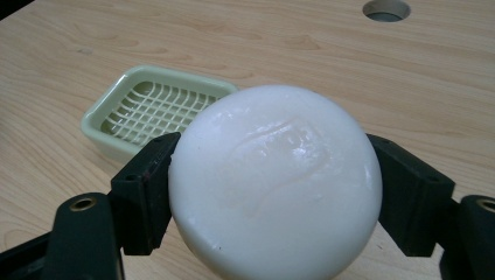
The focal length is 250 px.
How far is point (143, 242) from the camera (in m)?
0.068
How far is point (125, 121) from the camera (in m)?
0.223
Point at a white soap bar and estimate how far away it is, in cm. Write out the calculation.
Position in the image: (276, 182)
Edges: (169, 182), (381, 182)
Size in the image = 381 - 169 = 212 px
True size ~ 6.2 cm
Distance = focal length * true size / size in the image = 250 * 6.2 / 212 = 7.3 cm
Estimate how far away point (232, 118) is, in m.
0.079
